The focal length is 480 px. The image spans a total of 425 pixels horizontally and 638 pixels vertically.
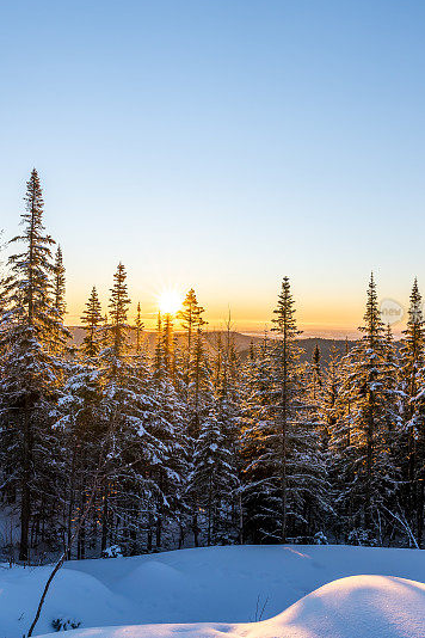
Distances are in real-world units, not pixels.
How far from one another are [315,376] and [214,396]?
32831mm

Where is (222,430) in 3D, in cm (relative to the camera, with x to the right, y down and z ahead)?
(67, 702, 3029)

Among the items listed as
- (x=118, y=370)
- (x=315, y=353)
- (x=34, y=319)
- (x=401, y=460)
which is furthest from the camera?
(x=315, y=353)

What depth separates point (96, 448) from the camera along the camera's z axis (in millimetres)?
24716

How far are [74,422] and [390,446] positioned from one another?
17212 millimetres

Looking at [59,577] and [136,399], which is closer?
[59,577]

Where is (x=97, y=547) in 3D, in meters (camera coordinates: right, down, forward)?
(-7.42, 14.90, 32.23)

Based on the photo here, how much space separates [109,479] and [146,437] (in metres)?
2.94

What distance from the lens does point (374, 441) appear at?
2576 centimetres

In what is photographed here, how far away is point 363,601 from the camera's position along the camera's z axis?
19.2 ft

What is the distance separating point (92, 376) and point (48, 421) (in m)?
2.91

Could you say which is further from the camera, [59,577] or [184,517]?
[184,517]

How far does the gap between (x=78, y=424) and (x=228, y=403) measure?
9.14 metres

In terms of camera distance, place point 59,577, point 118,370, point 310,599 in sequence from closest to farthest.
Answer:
1. point 310,599
2. point 59,577
3. point 118,370

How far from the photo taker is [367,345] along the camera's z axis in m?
26.3

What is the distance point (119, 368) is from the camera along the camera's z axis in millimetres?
25285

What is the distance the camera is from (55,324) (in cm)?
2198

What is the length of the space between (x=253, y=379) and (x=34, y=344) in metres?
12.1

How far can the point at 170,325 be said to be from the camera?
173ft

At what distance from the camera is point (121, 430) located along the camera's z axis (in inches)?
1008

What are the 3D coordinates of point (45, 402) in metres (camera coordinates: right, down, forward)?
(-7.20, 3.64, 21.67)

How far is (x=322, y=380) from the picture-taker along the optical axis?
62.4 meters

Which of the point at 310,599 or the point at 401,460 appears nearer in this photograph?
the point at 310,599
